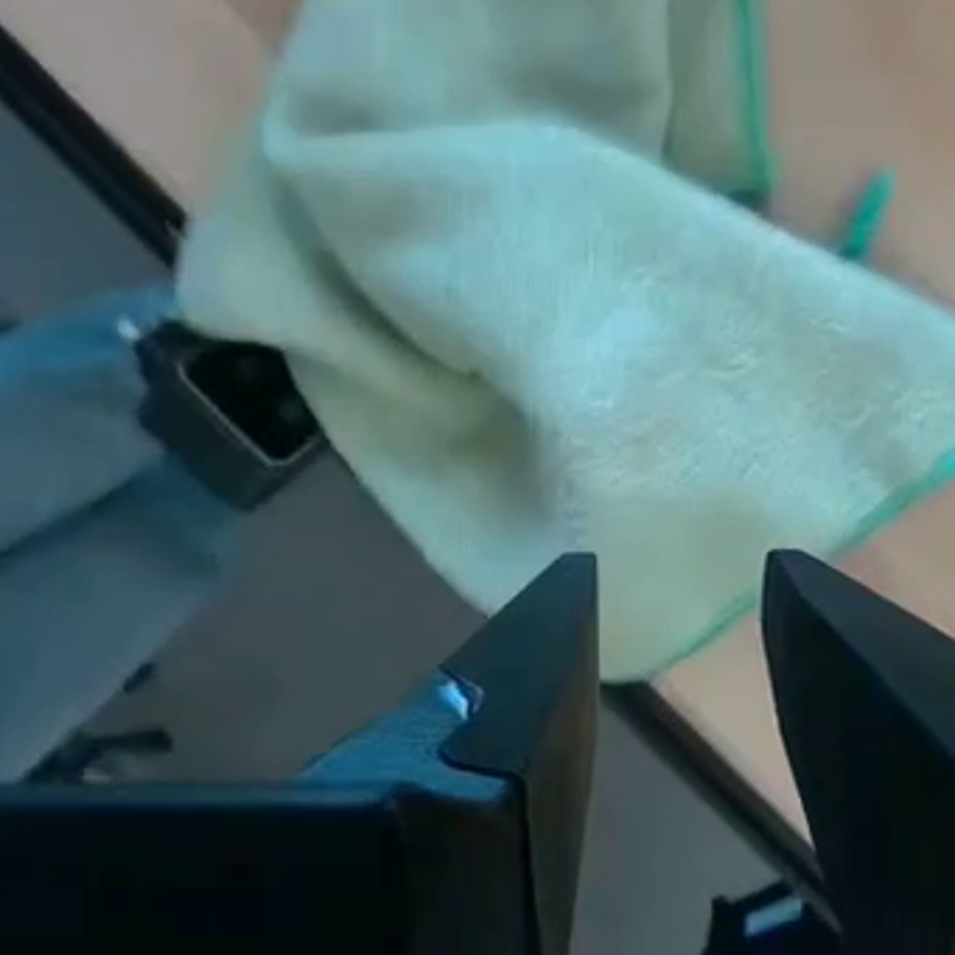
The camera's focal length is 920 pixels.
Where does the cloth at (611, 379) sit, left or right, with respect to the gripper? Left
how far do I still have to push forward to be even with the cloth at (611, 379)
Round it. About 0.11 metres
